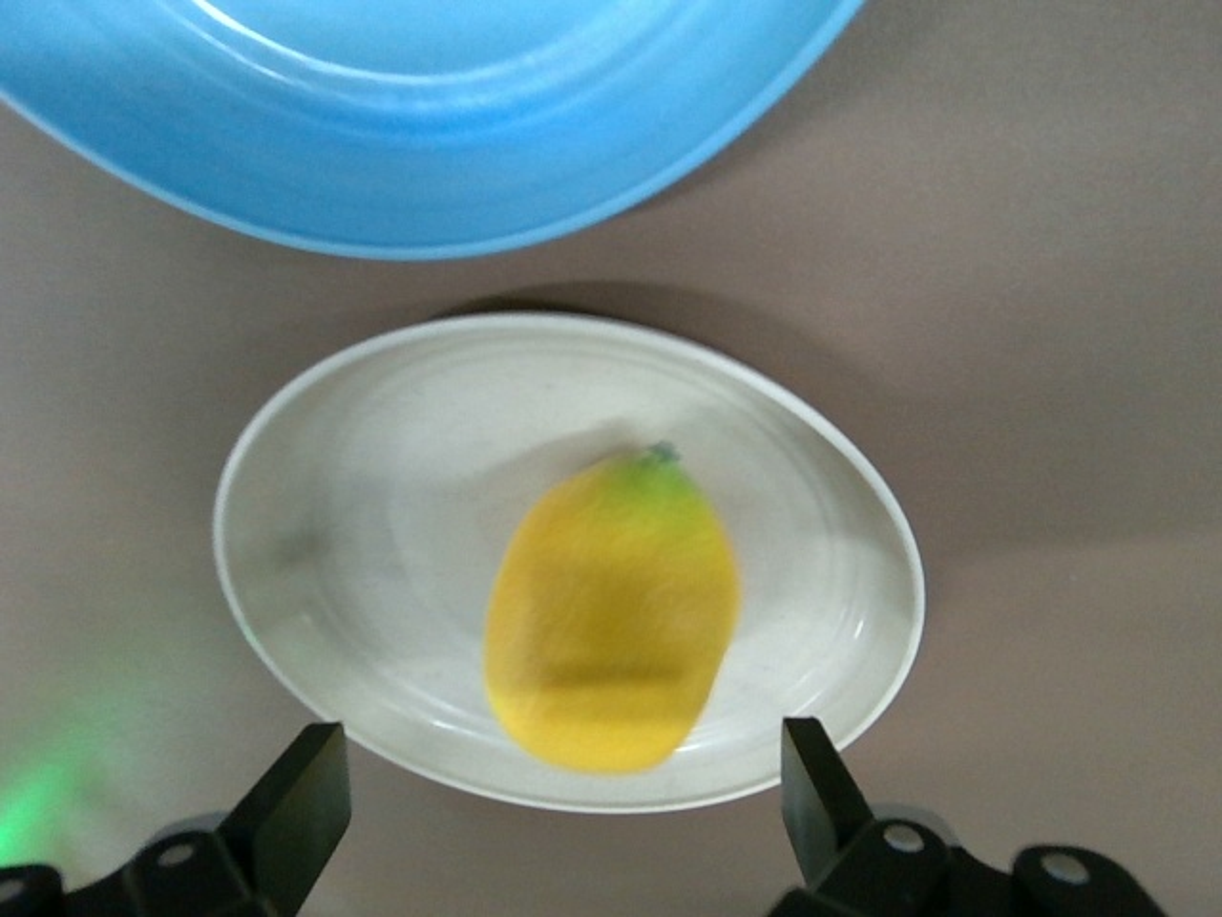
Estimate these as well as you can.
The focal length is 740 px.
In this image, the depth of the lemon at column 611, row 619 is roughly 172 millimetres.
A grasp on the lemon at column 611, row 619 requires a jaw opening of about 60 millimetres.
